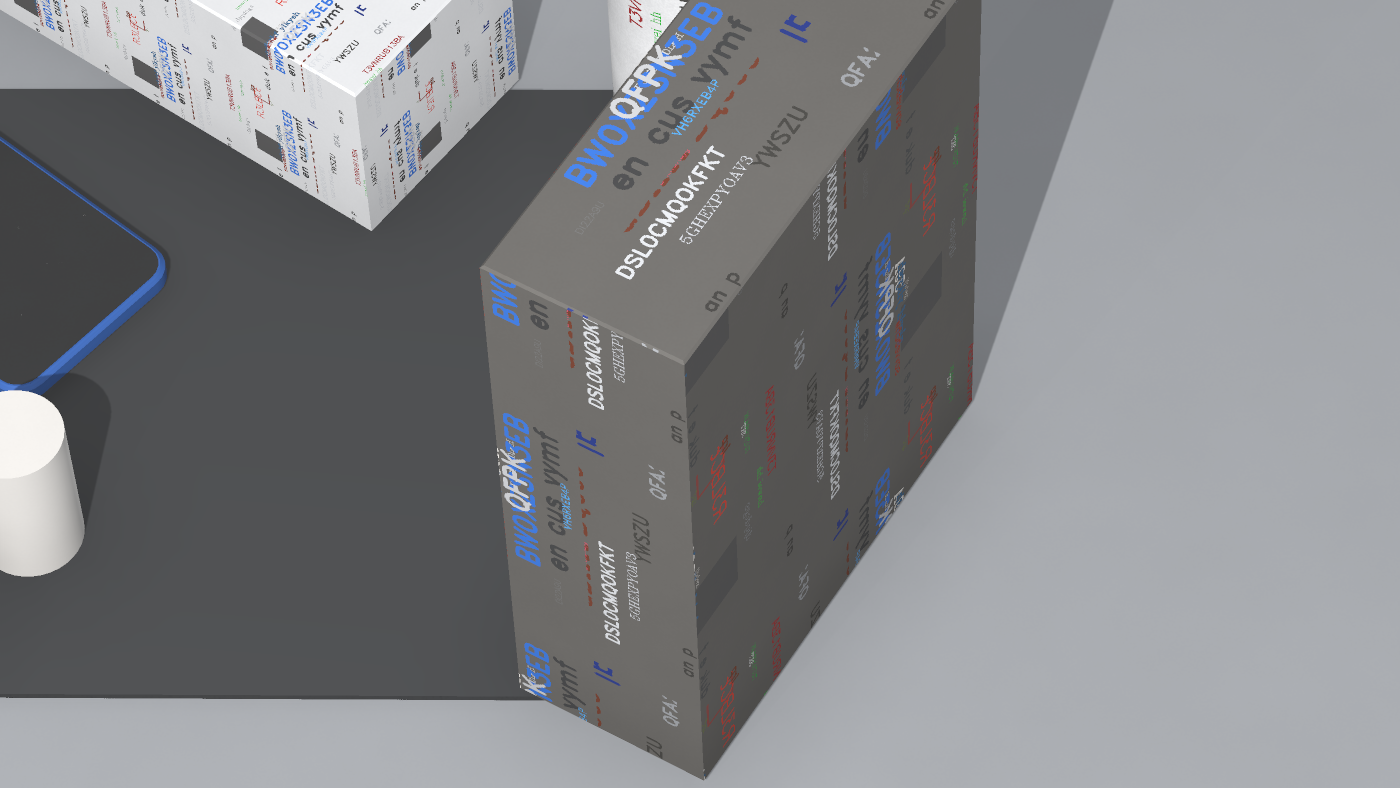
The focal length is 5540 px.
Judge whether the box @ 730,351 lies more than 3 metres away from the camera. Return a boolean.

false

What depth does the camera see the spot at 775,399 at (m)?

about 1.56 metres

Depth to the spot at 586,624, please. (Unit: m)

about 1.62 metres

Estimate how far from the lens the spot at 833,48 is. (Unit: m)

about 1.54 metres

